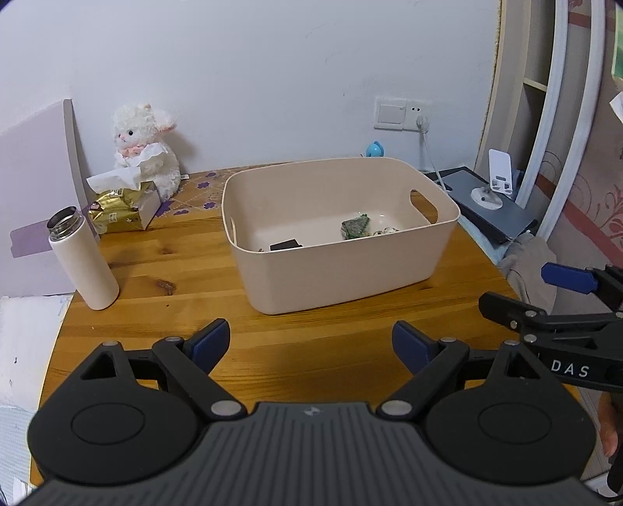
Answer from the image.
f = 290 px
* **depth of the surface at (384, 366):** 312 millimeters
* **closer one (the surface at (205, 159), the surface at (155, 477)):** the surface at (155, 477)
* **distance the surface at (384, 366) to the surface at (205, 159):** 635 millimeters
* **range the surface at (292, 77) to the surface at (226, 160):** 269 millimeters
